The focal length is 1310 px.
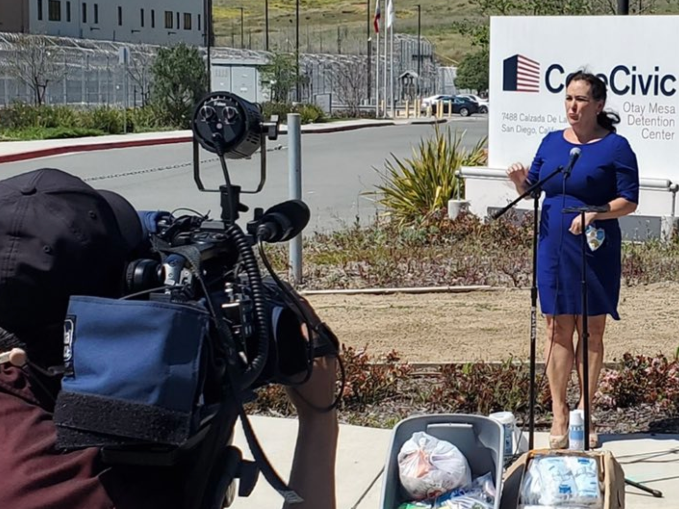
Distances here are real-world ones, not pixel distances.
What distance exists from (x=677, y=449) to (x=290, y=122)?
4.49 meters

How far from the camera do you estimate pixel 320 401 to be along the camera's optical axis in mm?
2244

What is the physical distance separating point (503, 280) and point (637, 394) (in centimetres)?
403

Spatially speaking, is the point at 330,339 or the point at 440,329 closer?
the point at 330,339

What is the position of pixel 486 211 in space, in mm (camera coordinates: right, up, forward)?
(1564, 457, 13947)

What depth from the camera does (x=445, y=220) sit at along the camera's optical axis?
13.7 meters

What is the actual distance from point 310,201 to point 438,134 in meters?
4.85

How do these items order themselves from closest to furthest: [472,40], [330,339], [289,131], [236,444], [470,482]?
[330,339]
[470,482]
[236,444]
[289,131]
[472,40]

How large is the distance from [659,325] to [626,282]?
1.66 meters

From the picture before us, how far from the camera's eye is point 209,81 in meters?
44.1

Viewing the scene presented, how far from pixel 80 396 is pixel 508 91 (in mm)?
12116

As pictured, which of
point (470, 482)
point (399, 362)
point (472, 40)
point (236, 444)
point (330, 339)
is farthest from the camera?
point (472, 40)

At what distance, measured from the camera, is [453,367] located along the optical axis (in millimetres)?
7448

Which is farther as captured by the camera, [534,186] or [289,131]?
[289,131]

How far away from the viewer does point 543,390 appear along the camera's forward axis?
7165 mm

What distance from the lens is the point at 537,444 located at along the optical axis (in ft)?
21.6

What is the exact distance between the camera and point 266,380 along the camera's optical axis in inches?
81.0

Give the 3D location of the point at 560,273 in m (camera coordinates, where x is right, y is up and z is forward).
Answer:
(1.04, -0.09, 6.18)

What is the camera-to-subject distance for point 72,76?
4650 centimetres

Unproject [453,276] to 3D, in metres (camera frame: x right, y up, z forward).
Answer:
(0.97, -0.19, 11.09)

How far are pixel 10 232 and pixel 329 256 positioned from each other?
10248 millimetres

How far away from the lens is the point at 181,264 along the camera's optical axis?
1.94m

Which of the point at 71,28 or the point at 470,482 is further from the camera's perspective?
the point at 71,28
